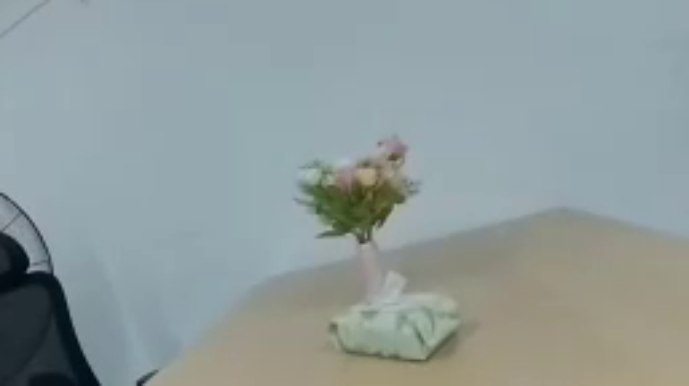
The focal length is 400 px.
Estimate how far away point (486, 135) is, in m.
1.171
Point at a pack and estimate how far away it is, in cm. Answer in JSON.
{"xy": [398, 328], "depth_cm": 50.9}
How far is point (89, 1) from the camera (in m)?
1.401
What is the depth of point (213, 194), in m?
1.396
